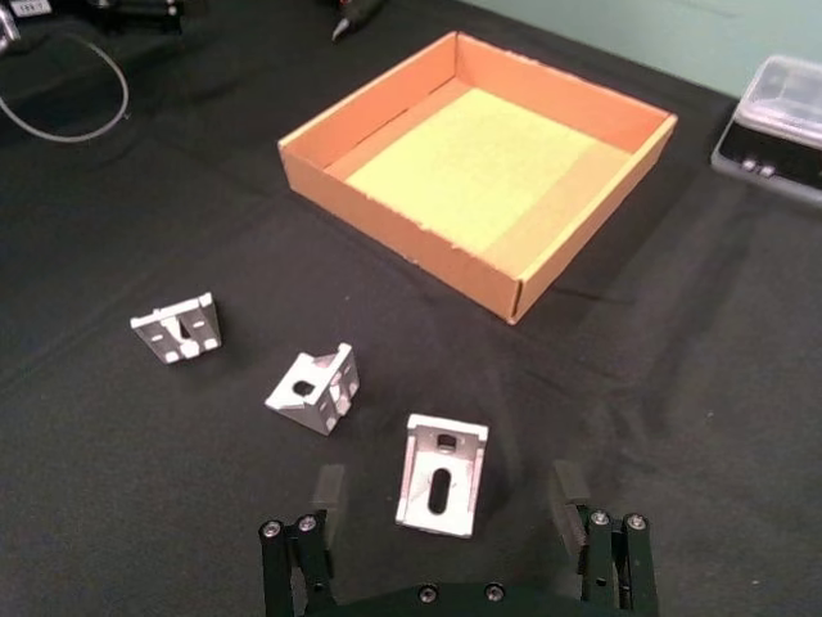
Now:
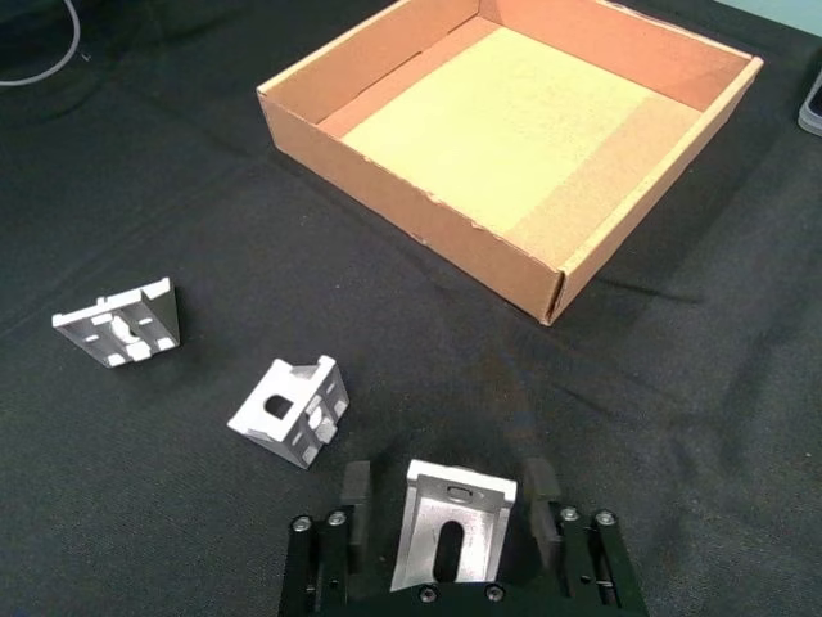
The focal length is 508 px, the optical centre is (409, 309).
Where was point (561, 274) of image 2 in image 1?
[519, 282]
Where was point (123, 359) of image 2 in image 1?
[178, 356]
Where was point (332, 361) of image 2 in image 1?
[348, 348]
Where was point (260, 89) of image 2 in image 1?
[280, 143]
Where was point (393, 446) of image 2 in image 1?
[395, 417]
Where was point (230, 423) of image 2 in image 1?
[266, 402]
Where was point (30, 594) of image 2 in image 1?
[116, 532]
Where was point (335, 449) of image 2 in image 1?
[350, 420]
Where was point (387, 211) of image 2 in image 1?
[384, 238]
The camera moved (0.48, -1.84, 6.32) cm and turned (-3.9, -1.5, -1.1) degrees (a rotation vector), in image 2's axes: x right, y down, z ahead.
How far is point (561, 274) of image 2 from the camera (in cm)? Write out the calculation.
Match in image 1: (519, 282)
Lens distortion: small
With the camera's turn undone = (519, 282) rotated by (3.9, 1.5, 1.1) degrees = (535, 249)
Shift in x = 535 - 561 = -26 px
Pixels from centre = 535 - 409 = 126 px
Depth = (focal length * move right - pixels from centre * move ahead) / shift = (508 * 0.48 - 126 * 6.32) / (-26) = (243.84 - 796.32) / (-26) = -552.48 / (-26) = 21.2 cm
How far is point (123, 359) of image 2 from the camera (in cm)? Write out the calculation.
Match in image 1: (178, 356)
Lens distortion: small
With the camera's turn undone = (178, 356) rotated by (3.9, 1.5, 1.1) degrees = (194, 317)
Shift in x = 194 - 123 = 71 px
Pixels from centre = 194 - 409 = -215 px
Depth = (focal length * move right - pixels from centre * move ahead) / shift = (508 * 0.48 - (-215) * 6.32) / 71 = (243.84 - (-1358.8)) / 71 = 1602.64 / 71 = 22.6 cm
